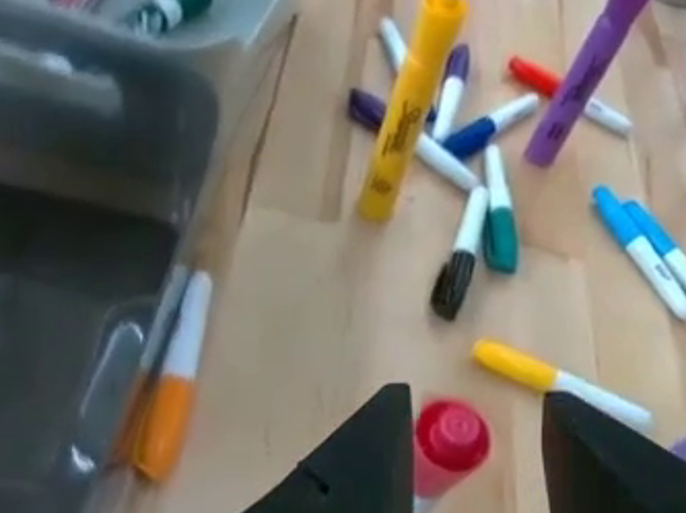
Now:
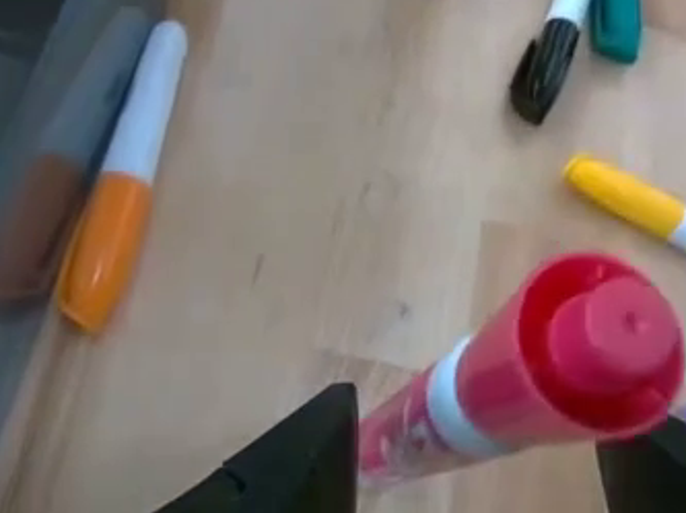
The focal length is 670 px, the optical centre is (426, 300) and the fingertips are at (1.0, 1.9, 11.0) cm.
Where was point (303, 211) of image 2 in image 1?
[295, 394]
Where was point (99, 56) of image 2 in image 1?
[165, 299]
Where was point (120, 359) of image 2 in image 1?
[174, 502]
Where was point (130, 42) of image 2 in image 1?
[178, 288]
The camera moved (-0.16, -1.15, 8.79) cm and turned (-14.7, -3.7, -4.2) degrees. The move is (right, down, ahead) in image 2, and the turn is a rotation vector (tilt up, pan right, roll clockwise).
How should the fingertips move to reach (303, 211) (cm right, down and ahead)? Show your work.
Same point in image 1: (295, 394)
Lens distortion: small
Corrected for the turn = (295, 394) rotated by (14.7, 3.7, 4.2) degrees = (340, 213)
Disparity in x = 340 − 303 = 37 px
Pixels from centre = 340 − 426 = -86 px
Depth = (focal length × move right − pixels from centre × move ahead) ÷ disparity = (670 × (-0.16) − (-86) × 8.79) ÷ 37 = (-107.2 − (-755.94)) ÷ 37 = 648.74 ÷ 37 = 17.5 cm
Right of the camera = (x − centre x) × depth ÷ focal length = (303 − 426) × 17.5 ÷ 670 = -3.2 cm
Down from the camera = (y − centre y) × depth ÷ focal length = (211 − 300) × 17.5 ÷ 670 = -2.3 cm
From the fingertips = (right, down, depth) − fingertips = (-3.2, -2.3, 17.5) − (1.0, 1.9, 11.0) = (-4.2, -4.2, 6.5) cm
Between the fingers? no
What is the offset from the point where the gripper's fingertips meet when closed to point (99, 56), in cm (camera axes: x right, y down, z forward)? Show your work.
Same point in image 1: (165, 299)
Lens distortion: small
Corrected for the turn = (165, 299) rotated by (14.7, 3.7, 4.2) degrees = (212, 107)
Disparity in x = 212 − 99 = 113 px
Pixels from centre = 212 − 426 = -214 px
Depth = (focal length × move right − pixels from centre × move ahead) ÷ disparity = (670 × (-0.16) − (-214) × 8.79) ÷ 113 = (-107.2 − (-1881.06)) ÷ 113 = 1773.86 ÷ 113 = 15.7 cm
Right of the camera = (x − centre x) × depth ÷ focal length = (99 − 426) × 15.7 ÷ 670 = -7.7 cm
Down from the camera = (y − centre y) × depth ÷ focal length = (56 − 300) × 15.7 ÷ 670 = -5.7 cm
From the fingertips = (right, down, depth) − fingertips = (-7.7, -5.7, 15.7) − (1.0, 1.9, 11.0) = (-8.7, -7.6, 4.7) cm
Between the fingers? no
